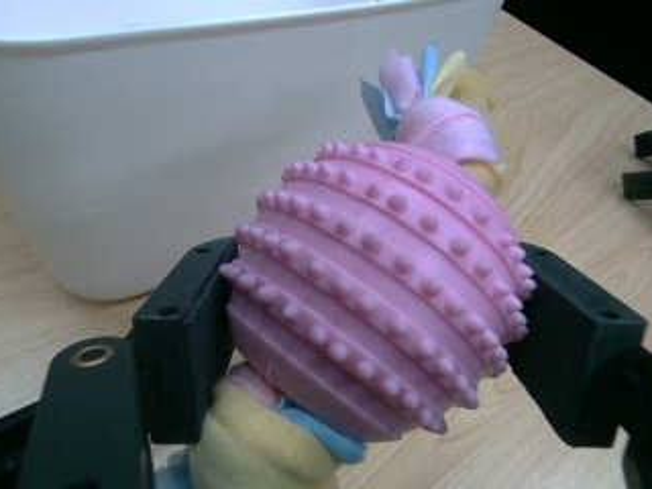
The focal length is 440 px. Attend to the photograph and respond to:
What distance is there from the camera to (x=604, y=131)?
0.440 meters

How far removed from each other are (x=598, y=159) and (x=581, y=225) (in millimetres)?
103

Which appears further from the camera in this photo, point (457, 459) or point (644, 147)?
point (644, 147)

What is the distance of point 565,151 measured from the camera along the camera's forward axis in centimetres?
40.2

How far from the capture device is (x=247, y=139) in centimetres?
17.8

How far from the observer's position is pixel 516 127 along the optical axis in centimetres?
41.1

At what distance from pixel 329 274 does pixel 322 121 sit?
143mm

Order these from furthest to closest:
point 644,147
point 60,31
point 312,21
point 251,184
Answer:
point 644,147 → point 60,31 → point 251,184 → point 312,21

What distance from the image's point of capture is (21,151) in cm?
13.7

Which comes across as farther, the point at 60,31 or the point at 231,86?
the point at 60,31

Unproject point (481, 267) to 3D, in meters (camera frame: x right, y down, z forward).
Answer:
(0.025, 0.004, 0.071)

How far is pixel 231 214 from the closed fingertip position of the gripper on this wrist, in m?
0.117

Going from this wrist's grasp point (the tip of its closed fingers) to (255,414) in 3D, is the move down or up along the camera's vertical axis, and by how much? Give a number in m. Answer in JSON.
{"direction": "down", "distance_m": 0.020}

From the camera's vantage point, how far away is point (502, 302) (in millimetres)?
74

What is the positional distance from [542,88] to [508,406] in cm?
36.7

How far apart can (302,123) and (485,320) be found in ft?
0.455

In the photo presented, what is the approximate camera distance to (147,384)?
0.223 ft

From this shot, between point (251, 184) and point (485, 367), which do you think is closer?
point (485, 367)

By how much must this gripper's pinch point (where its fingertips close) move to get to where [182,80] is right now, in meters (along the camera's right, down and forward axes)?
(-0.054, -0.060, 0.026)

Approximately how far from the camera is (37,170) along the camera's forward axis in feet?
0.472

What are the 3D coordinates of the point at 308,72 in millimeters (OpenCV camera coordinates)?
(-7, -66, 168)

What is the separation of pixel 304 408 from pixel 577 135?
0.448m

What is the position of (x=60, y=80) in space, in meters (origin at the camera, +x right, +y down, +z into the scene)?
(-0.073, -0.045, 0.120)

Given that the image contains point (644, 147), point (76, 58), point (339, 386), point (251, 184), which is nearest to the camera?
point (339, 386)

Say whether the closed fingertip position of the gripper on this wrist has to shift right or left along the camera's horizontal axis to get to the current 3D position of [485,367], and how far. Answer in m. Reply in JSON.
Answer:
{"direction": "right", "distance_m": 0.019}

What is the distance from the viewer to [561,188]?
1.201 feet

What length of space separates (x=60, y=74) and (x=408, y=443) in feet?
0.676
